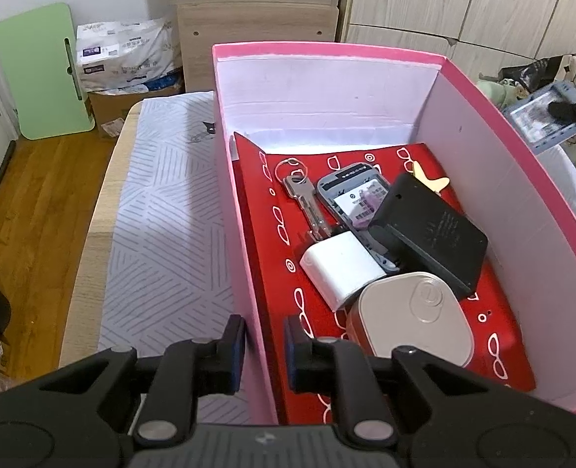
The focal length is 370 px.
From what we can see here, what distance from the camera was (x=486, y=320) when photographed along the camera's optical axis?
24.4cm

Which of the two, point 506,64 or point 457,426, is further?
point 506,64

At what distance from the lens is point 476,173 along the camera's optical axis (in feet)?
0.934

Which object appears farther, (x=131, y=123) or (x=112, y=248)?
(x=131, y=123)

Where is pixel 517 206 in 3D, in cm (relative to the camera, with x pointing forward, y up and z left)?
(24.0, 2.1, -17.4)

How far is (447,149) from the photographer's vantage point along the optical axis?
12.44 inches

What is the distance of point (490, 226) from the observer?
273mm

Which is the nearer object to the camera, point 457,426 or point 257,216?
point 457,426

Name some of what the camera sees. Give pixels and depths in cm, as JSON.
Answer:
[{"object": "green board", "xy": [41, 76], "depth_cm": 116.7}, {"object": "black case", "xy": [427, 234], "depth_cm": 25.5}, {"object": "beige tin", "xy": [412, 318], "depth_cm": 22.3}, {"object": "white striped cover", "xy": [167, 228], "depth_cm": 28.0}, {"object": "pink box", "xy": [517, 170], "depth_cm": 23.6}, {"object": "white charger", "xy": [341, 269], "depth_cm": 24.3}]

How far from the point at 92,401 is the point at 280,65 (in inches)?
10.92

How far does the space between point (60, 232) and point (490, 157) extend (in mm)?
1288

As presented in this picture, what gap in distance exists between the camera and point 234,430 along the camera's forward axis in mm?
60

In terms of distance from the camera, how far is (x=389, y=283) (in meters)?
0.235

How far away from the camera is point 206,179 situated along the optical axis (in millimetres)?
314

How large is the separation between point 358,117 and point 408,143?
0.069 metres

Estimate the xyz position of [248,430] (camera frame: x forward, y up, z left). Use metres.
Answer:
(0.060, -0.036, 0.007)

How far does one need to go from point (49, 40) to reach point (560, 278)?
159.9 cm

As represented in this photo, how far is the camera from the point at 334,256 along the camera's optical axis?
0.247m
